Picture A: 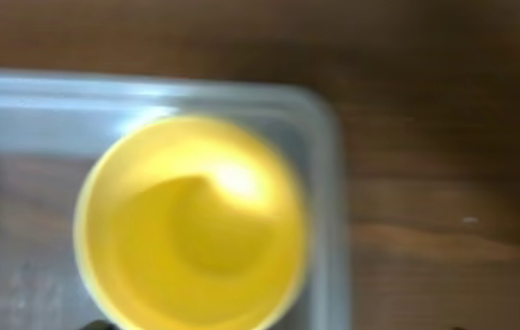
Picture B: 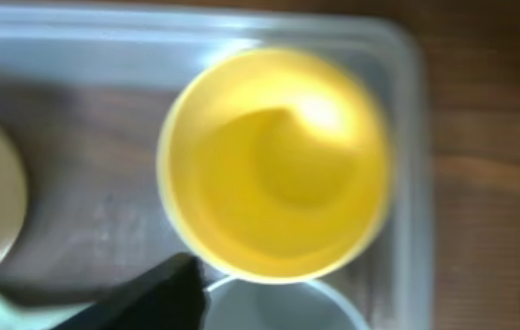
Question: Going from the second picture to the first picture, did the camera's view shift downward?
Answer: no

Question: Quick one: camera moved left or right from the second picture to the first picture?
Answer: right

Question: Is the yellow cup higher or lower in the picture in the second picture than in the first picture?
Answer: higher

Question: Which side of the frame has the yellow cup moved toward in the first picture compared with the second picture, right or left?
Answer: left

